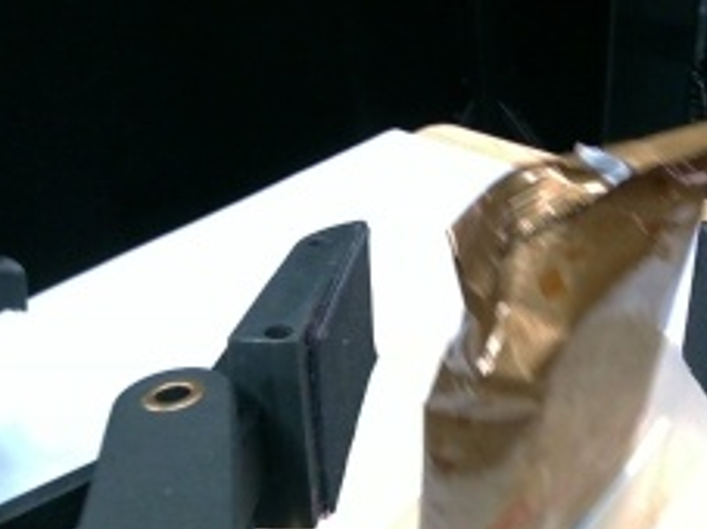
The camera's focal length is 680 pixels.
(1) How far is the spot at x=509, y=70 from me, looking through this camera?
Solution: 1.45 meters
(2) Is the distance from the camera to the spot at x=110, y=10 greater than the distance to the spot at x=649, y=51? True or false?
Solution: false
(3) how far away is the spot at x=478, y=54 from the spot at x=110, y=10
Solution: 0.70 meters
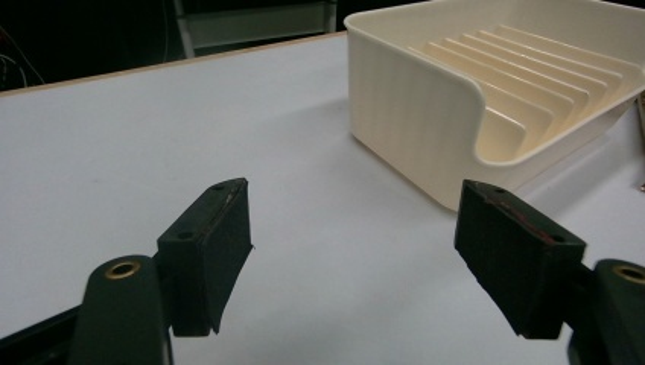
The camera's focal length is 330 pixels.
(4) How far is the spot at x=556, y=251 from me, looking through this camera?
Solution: 0.07 meters
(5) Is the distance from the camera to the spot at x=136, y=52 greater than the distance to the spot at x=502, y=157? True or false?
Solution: true
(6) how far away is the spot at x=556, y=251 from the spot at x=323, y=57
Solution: 0.39 meters
